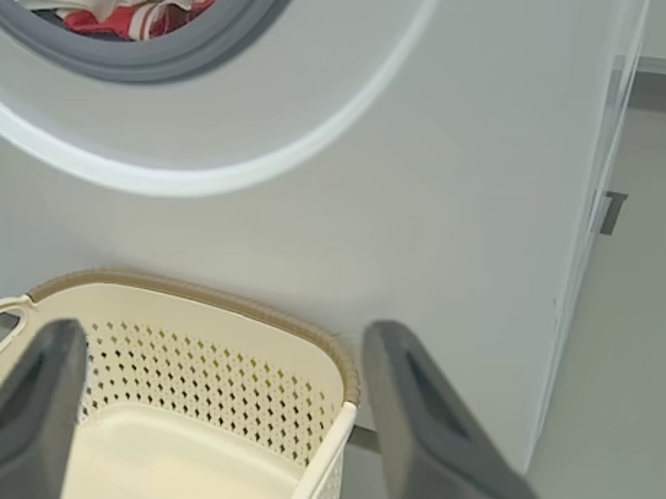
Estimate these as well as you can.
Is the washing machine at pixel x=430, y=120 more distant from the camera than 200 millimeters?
Yes.

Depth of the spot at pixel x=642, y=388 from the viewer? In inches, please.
It's 25.8 inches away.

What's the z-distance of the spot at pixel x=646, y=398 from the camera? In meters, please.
The depth is 0.645 meters.

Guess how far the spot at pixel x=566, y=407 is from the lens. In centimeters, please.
Roughly 63.9 centimeters from the viewpoint.

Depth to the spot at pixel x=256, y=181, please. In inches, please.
About 18.3 inches.

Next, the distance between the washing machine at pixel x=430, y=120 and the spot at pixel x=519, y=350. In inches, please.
Around 6.5 inches, point to point.

